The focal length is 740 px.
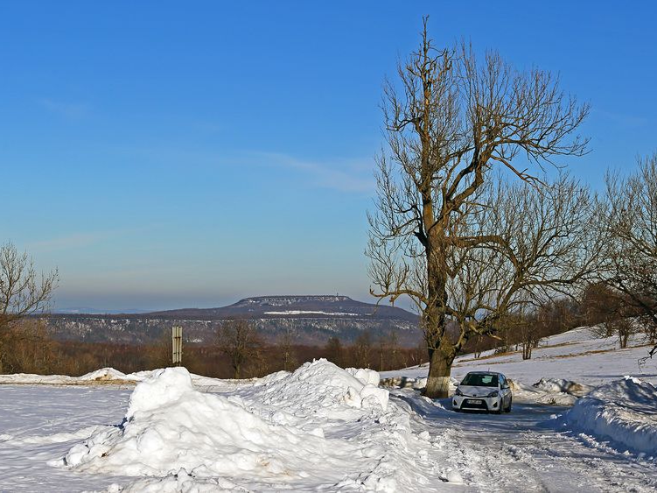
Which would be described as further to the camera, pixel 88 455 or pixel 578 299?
pixel 578 299

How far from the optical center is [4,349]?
172ft

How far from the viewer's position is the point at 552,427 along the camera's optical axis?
2103 centimetres

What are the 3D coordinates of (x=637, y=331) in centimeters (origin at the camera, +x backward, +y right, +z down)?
(-2391, 972, 268)

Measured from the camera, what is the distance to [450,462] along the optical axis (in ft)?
43.6

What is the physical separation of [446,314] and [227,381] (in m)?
11.8

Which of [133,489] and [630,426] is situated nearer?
[133,489]

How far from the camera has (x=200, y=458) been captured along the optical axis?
32.7ft

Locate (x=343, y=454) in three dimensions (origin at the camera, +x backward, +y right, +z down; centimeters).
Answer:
(-1257, 25, 352)

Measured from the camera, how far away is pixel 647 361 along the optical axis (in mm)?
62451

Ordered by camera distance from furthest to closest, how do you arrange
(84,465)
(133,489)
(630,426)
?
(630,426) > (84,465) > (133,489)

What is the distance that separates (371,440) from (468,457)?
182 centimetres

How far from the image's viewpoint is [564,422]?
21708mm

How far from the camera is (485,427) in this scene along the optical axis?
21141mm

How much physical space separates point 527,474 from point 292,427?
417 cm

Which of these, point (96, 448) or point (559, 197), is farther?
point (559, 197)

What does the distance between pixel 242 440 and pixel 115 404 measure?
40.0 ft

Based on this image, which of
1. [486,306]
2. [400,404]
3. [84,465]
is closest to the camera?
[84,465]

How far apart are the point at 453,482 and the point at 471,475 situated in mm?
787

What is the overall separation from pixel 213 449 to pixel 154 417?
111 cm

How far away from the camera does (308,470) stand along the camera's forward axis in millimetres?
10912

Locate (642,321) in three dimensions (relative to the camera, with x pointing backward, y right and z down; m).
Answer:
(-21.59, 8.92, 2.14)

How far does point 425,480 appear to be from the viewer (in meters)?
11.1
